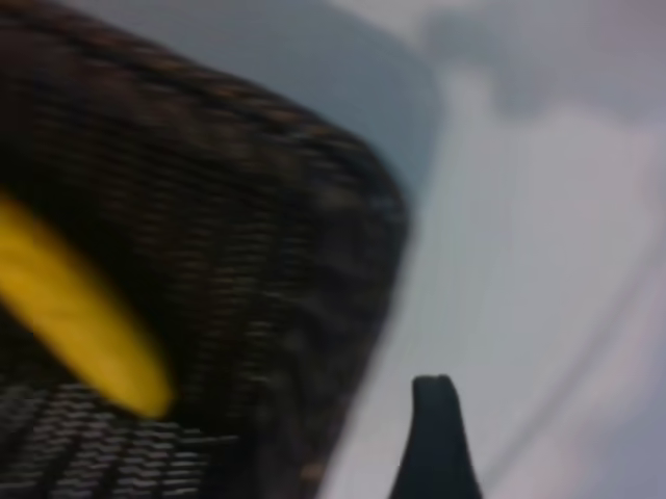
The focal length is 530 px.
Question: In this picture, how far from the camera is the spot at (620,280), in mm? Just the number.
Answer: 264

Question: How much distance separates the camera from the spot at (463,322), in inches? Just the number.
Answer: 11

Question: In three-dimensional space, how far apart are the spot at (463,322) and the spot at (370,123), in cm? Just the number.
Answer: 11

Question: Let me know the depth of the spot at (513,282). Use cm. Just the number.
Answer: 27

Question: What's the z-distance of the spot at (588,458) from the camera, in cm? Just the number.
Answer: 27

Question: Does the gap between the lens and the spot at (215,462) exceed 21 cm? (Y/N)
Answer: Y

